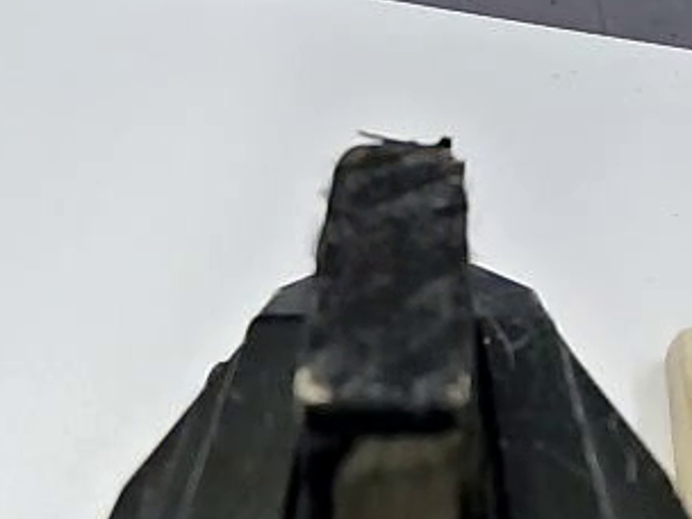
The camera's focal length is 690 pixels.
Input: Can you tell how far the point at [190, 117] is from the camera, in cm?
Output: 29.6 centimeters.
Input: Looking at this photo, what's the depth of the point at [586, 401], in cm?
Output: 6.6 centimeters.
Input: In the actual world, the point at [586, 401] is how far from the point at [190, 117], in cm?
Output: 25.7 centimeters.
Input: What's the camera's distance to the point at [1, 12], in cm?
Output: 34.9 centimeters.
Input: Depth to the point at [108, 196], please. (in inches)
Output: 10.1 inches.
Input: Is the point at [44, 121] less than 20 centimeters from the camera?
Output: No.
